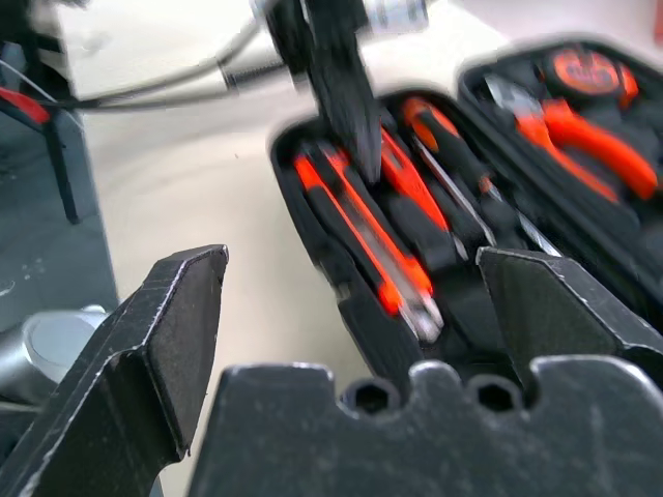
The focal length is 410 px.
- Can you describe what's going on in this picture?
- An open black case of orange and black hand tools rests on a pale tabletop, seen past the dark jaws of a gripper in the foreground. Another dark mechanical part with cables reaches in over the tools from the top. To the left, beyond the table's edge, there is a grey floor and a blurry silvery object.
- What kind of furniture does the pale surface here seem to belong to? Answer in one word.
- Table
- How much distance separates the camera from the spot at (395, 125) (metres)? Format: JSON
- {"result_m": 0.288}
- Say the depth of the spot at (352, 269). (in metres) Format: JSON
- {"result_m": 0.214}
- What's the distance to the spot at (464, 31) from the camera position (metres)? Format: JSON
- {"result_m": 0.404}
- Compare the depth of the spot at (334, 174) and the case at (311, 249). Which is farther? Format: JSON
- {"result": "spot at (334, 174)"}
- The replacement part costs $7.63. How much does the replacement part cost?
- It costs $7.63.
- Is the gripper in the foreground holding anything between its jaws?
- No, nothing is between them.
